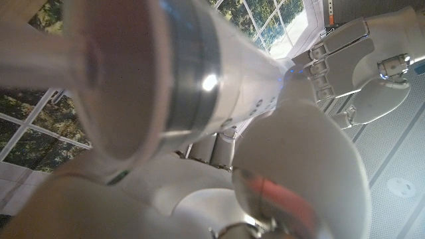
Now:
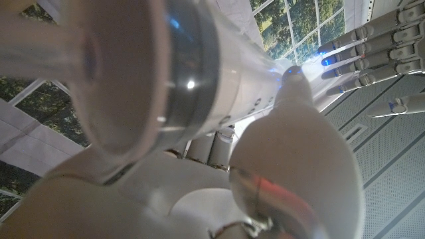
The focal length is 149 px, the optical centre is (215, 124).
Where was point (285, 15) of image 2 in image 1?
[242, 5]
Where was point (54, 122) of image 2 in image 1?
[45, 165]
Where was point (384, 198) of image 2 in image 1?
[371, 148]
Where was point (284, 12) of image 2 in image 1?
[241, 3]
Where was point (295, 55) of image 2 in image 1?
[262, 40]
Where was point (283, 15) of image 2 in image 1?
[241, 6]
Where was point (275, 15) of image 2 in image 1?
[233, 8]
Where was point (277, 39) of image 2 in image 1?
[241, 29]
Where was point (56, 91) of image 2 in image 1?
[39, 136]
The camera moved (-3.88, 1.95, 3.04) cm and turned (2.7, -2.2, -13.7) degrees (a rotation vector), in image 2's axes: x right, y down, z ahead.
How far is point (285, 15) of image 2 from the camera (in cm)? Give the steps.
In image 1: (242, 5)
Lens distortion: small, but non-square pixels can throw off triangulation
Depth by eye ≈ 54.8 cm
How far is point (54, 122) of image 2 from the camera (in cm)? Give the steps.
In image 1: (45, 165)
Lens distortion: small
With the camera's turn undone = (45, 165) rotated by (-2.7, 2.2, 13.7) degrees = (51, 131)
Disparity in y = 131 - 122 = 9 px, too small to triangulate
Depth by eye ≈ 43.6 cm
